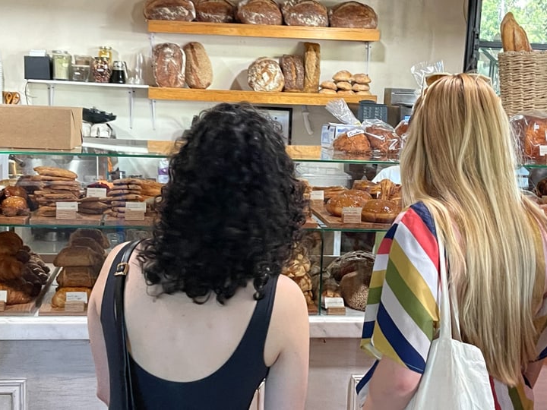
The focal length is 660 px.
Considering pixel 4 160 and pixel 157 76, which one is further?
pixel 157 76

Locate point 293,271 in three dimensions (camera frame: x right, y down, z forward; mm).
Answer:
(60, 197, 1945)

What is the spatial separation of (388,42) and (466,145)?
3.62m

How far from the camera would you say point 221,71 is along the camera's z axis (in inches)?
177

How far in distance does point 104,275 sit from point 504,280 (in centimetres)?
69

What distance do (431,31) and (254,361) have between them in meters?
4.00

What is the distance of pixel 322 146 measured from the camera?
93.6 inches

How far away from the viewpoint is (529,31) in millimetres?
4037

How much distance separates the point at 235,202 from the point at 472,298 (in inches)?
17.4

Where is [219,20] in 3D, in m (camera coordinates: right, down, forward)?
(-0.35, -1.18, 4.22)

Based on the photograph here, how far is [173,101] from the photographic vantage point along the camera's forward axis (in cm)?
449

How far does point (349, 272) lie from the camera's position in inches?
79.9

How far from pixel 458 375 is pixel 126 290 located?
1.89 ft

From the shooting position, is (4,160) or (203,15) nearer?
(4,160)

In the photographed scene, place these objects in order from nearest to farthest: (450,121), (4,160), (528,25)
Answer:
1. (450,121)
2. (4,160)
3. (528,25)

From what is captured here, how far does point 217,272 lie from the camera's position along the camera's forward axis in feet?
3.45

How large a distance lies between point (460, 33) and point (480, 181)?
148 inches

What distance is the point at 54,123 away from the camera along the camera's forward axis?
1892 mm

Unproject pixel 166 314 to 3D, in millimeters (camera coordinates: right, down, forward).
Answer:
(-172, 177, 1069)

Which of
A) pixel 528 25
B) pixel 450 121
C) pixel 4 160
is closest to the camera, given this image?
pixel 450 121

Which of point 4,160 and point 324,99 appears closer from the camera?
point 4,160

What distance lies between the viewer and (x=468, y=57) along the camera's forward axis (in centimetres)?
407

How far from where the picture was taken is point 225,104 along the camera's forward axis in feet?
3.68
